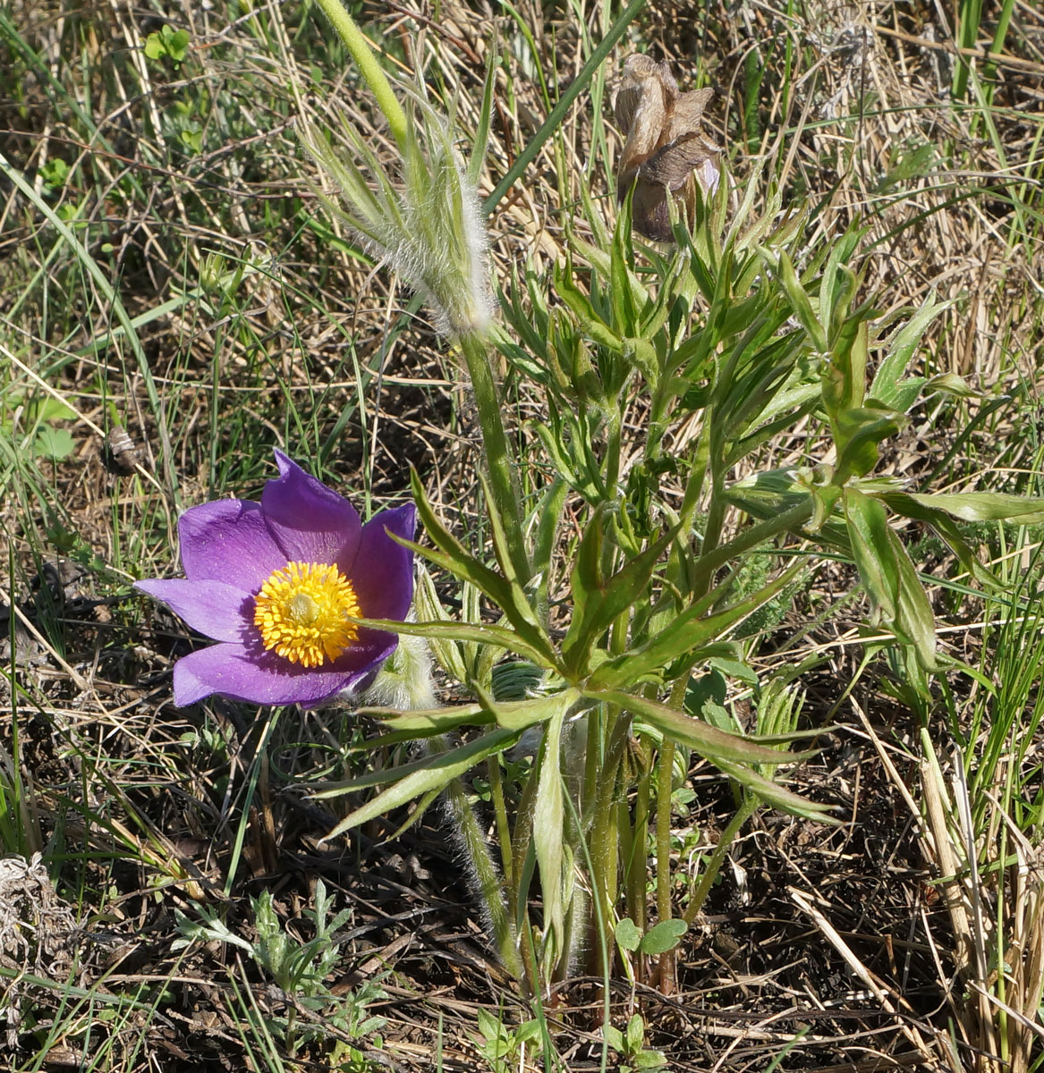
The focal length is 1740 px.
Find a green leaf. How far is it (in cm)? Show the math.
Pixel: (697, 731)
Endpoints: (588, 693), (804, 757)
Apparent size = √((804 - 588)² + (757 - 693)²) = 225 px
True size ≈ 4.5 cm
Depth = focal length × true size / apparent size = 1740 × 4.5 / 225 = 34.8 cm
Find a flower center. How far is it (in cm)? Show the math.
Pixel: (306, 612)
Endpoints: (267, 580), (348, 645)
Apparent size = √((348 - 267)² + (645 - 580)²) = 104 px
True size ≈ 2.5 cm
Depth = focal length × true size / apparent size = 1740 × 2.5 / 104 = 41.8 cm
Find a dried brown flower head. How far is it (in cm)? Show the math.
Pixel: (663, 145)
Endpoints: (652, 59), (669, 237)
Apparent size = √((669 - 652)² + (237 - 59)²) = 179 px
True size ≈ 4.1 cm
Depth = focal length × true size / apparent size = 1740 × 4.1 / 179 = 39.9 cm
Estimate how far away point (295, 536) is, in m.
0.438
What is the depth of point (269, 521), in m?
0.435
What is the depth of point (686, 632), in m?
0.348
